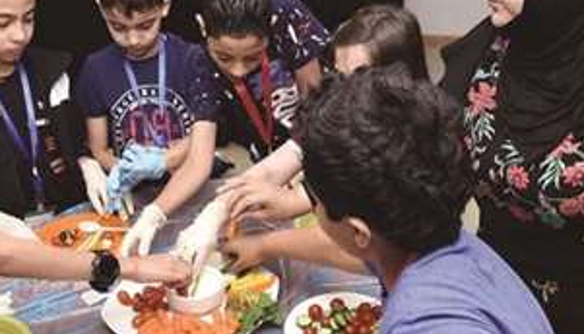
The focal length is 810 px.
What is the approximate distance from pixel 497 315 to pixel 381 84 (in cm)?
34

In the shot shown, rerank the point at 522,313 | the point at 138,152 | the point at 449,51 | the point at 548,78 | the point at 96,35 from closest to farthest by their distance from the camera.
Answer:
the point at 522,313
the point at 548,78
the point at 449,51
the point at 138,152
the point at 96,35

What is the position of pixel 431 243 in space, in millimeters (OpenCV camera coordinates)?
(188, 103, 1088)

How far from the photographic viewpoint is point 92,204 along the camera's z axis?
216 centimetres

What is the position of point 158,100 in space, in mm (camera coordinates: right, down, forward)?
(-395, -197, 2419)

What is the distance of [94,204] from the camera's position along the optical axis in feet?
7.03

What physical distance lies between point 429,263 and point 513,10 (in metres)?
0.61

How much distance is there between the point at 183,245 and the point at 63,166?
2.78 feet

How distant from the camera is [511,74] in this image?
1.53 m

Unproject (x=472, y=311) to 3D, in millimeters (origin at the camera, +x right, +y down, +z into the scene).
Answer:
(221, 177, 984)

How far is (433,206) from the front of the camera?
1061 millimetres

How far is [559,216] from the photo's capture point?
4.81ft

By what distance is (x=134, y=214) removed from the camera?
6.87 feet

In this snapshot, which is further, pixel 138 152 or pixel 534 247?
pixel 138 152

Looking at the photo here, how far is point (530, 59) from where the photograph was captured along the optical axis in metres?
1.49

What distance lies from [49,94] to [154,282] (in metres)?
0.99

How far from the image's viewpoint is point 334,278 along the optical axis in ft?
5.77

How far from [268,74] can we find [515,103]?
110cm

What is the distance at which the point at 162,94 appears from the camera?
2.42 m

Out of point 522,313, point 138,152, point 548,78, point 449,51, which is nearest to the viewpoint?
point 522,313

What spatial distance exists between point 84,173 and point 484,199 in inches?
47.4

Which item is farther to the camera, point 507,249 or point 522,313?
point 507,249

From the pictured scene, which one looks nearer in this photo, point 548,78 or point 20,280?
point 548,78
